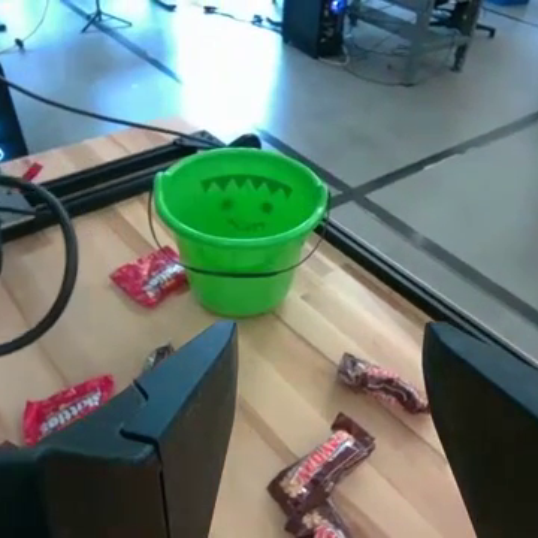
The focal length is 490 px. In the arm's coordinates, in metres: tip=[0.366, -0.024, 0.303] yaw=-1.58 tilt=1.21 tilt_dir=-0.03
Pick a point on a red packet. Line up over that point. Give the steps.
Red packet: at (51, 413)
Spot straight below the gripper: below the picture
Offset right in the picture ≈ -0.211 m
Offset up in the picture ≈ 0.160 m
Picture right, in the arm's axes = (cos(yaw), sin(yaw)) = (cos(-1.58), sin(-1.58)) = (-0.009, -1.000)
Picture up, in the arm's axes = (-sin(yaw), cos(yaw)) = (1.000, -0.009)
Move = offset right × picture right + offset up × picture up = -0.211 × (-0.009, -1.000) + 0.160 × (1.000, -0.009) = (0.162, 0.210) m
Goal = tip + move = (0.366, -0.024) + (0.162, 0.210) = (0.528, 0.186) m
Distance to move = √(0.162² + 0.210²) = 0.265 m
Lined up before moving (within 0.02 m)? 0.265 ≥ 0.02, so no
